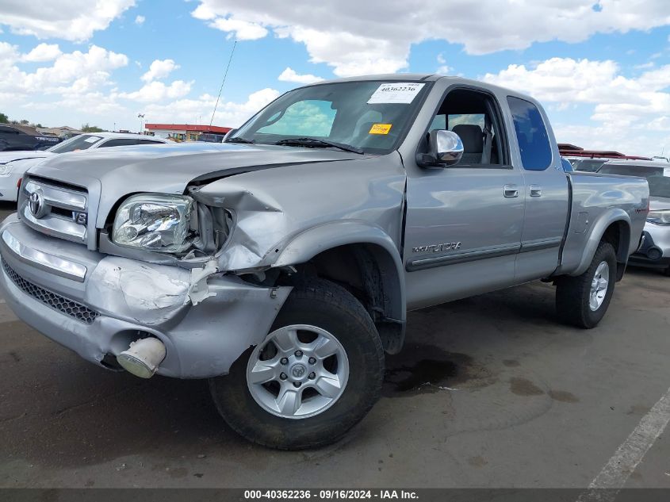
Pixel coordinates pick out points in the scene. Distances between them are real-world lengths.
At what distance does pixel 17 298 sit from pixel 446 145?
2.31m

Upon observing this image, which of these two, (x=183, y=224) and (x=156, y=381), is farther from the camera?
(x=156, y=381)

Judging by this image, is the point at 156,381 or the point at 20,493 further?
the point at 156,381

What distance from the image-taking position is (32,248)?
2.66 m

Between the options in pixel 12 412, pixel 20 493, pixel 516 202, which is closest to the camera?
pixel 20 493

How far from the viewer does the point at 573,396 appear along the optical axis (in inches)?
146

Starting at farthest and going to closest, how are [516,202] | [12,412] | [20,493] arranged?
[516,202] → [12,412] → [20,493]

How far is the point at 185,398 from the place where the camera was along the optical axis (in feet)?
10.9

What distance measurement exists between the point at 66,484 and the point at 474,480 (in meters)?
1.82

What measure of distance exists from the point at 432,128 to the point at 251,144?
4.43ft

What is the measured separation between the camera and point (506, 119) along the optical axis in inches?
163

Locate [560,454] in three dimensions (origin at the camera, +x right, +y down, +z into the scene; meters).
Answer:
(1.17, 1.05, 2.93)

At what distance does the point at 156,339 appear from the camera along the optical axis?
2.29 metres

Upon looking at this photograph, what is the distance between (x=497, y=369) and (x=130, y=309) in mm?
2805

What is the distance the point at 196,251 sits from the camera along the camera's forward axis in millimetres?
2387

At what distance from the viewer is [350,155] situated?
311cm

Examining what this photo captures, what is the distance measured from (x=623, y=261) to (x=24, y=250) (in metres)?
5.20

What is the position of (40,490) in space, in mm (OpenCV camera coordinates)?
(-1231, 999, 2367)

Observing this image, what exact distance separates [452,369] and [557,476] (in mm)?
1356

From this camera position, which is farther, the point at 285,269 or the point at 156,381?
the point at 156,381

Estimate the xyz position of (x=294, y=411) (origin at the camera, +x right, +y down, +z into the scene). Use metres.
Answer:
(-0.20, 0.78, 2.74)

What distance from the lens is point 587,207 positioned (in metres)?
4.71

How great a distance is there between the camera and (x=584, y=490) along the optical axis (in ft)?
8.62
